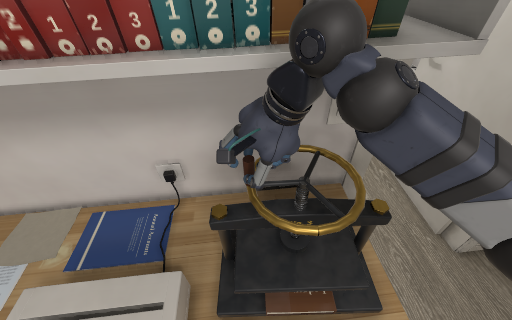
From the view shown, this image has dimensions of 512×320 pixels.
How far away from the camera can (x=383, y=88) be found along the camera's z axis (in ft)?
0.62

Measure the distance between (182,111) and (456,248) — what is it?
1.95m

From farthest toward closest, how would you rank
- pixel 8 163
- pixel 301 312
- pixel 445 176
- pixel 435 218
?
pixel 435 218, pixel 8 163, pixel 301 312, pixel 445 176

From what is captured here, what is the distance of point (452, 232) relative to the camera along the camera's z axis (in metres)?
1.56

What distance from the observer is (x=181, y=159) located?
77.4cm

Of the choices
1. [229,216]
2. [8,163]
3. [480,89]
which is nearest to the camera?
[229,216]

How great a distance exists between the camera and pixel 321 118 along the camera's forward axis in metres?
0.72

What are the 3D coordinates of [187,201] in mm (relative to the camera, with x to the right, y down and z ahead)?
(-261, 158, 869)

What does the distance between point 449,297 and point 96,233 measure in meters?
1.89

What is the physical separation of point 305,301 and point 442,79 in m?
1.71

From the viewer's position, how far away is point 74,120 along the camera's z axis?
639 millimetres

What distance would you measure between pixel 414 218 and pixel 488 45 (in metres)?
1.20

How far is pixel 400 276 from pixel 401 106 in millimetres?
1691

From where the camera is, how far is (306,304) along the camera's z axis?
1.830ft

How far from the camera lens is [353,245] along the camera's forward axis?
0.60 metres

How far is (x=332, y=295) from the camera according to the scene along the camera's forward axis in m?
0.57

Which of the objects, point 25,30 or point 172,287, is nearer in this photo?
point 25,30

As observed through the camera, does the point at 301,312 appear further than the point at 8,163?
No

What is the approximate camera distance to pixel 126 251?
722 mm

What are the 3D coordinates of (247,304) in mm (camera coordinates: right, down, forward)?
(-22, 370, 584)

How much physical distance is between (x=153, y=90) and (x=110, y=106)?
0.434 feet

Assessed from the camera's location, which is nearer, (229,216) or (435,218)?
(229,216)

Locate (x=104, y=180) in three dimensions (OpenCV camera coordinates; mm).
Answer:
(-533, 72, 802)
